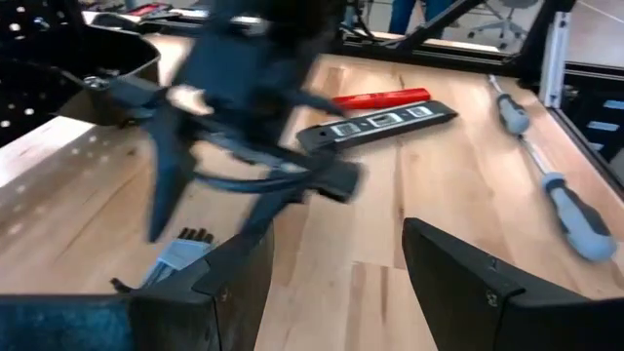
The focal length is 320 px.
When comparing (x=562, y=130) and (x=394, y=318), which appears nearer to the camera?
(x=394, y=318)

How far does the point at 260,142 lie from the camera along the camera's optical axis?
0.213 meters

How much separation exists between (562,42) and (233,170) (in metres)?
0.540

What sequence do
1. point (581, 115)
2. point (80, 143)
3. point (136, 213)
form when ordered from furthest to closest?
point (581, 115)
point (80, 143)
point (136, 213)

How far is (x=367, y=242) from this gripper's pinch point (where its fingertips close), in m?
0.165

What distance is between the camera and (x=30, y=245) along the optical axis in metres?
0.243

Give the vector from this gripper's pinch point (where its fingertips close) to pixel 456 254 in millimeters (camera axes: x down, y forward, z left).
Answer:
(0, -33, -25)

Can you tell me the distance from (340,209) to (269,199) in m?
0.105

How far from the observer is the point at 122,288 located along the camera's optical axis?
0.221 meters

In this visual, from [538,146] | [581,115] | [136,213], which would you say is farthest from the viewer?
[581,115]

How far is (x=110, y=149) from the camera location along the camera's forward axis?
0.339 m

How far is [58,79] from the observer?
334 millimetres

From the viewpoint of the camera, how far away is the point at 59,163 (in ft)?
1.041

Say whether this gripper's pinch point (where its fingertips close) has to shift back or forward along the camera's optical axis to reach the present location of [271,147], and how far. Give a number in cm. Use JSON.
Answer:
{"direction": "forward", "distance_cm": 10.7}

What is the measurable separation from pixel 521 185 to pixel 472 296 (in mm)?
328

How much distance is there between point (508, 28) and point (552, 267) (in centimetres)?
409.8

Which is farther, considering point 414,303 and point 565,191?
point 565,191

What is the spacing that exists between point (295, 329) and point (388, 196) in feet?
0.513

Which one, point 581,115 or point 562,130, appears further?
point 581,115

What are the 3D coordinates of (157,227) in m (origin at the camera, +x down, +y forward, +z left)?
(0.033, 0.209, 0.104)

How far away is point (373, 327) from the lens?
212mm

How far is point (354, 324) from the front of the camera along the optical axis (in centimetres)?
21.3

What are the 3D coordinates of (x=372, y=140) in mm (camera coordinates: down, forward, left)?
(-45, 381, -71)

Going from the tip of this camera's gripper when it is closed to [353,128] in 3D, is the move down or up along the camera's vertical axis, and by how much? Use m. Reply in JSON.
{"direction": "up", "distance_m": 0.079}

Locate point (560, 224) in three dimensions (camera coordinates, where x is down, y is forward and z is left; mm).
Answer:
(44, 296, -233)

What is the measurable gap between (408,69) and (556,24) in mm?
230

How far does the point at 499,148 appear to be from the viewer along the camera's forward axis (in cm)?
38.9
